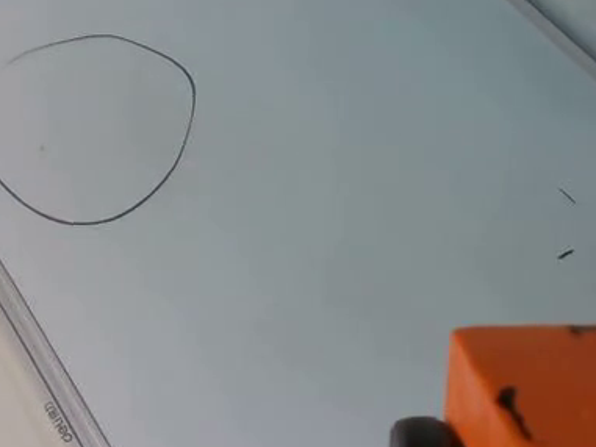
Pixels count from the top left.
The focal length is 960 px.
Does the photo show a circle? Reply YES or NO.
YES.
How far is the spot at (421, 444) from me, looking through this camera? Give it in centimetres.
10.5 centimeters.
